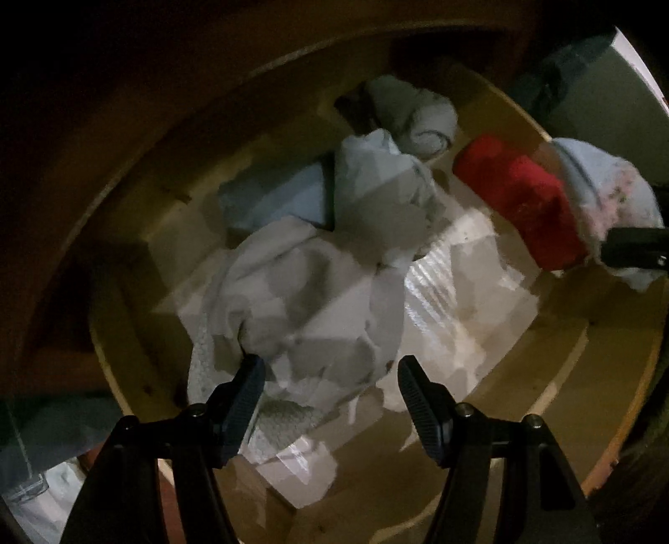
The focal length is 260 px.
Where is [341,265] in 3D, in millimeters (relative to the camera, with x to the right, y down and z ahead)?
(5, -11, 118)

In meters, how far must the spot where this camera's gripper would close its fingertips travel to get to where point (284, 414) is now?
0.049

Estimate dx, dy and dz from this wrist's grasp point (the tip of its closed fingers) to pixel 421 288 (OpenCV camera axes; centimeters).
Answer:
(6.5, -3.4, 4.6)

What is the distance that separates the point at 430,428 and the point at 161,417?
158 millimetres

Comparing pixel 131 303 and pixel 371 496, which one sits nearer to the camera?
pixel 371 496

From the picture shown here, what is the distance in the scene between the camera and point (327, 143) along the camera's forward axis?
0.199 m

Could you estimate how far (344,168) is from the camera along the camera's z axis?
135 mm

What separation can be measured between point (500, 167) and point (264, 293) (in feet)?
0.608

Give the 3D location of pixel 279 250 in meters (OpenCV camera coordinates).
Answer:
(-0.025, -0.019, 0.125)

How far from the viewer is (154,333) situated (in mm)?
173

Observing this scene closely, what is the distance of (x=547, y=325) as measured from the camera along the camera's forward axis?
0.490ft

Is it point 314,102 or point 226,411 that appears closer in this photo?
point 226,411

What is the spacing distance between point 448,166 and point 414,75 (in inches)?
4.35

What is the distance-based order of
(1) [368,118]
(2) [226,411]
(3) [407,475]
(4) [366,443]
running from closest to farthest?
(2) [226,411] < (3) [407,475] < (4) [366,443] < (1) [368,118]

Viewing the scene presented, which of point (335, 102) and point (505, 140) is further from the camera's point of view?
point (335, 102)

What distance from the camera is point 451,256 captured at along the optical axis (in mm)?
179

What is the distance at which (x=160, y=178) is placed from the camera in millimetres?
152

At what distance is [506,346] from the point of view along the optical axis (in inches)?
6.48

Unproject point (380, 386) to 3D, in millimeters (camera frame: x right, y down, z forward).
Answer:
(35, 67, 165)

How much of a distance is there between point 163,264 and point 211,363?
0.389 feet

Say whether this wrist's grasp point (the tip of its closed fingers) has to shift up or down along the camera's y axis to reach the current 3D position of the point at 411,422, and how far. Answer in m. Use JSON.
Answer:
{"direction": "down", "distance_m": 0.060}

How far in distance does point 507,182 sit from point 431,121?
7.4 centimetres

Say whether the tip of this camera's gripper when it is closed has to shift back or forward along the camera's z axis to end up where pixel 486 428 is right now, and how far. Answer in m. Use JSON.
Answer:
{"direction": "back", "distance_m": 0.072}

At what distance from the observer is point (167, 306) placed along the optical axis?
0.180 meters

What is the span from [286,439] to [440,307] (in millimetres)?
138

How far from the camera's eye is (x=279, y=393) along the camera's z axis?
0.113m

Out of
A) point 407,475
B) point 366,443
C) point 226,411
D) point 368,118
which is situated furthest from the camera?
point 368,118
